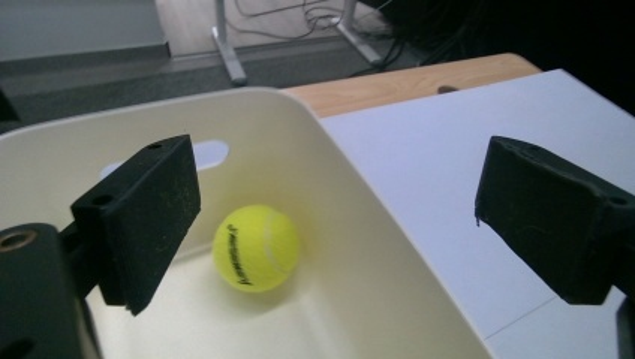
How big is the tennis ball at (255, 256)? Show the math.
Real size ≈ 6.4 cm
Edge pixels: (255, 205), (255, 290)
Size in pixels = 290 − 205 = 85 px
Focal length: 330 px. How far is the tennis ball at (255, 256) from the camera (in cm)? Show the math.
Depth = focal length × real size / size in pixels = 330 × 6.4 / 85 = 24.8 cm
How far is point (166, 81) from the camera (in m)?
1.528
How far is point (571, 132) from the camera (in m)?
0.491
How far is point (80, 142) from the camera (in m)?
0.186
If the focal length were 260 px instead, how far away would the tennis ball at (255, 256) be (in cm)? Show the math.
Depth = focal length × real size / size in pixels = 260 × 6.4 / 85 = 19.6 cm
